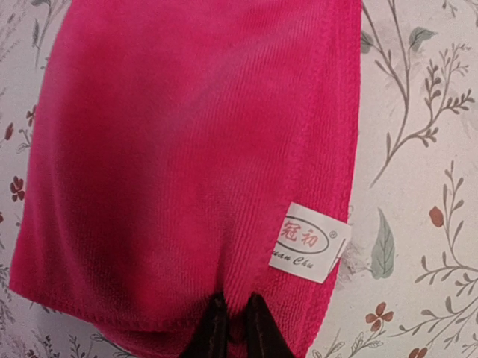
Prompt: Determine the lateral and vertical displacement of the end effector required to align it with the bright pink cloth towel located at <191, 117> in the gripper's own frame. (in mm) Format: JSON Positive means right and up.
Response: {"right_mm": -17, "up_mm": 67}

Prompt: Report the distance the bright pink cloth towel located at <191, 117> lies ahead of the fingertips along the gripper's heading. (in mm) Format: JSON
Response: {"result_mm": 30}

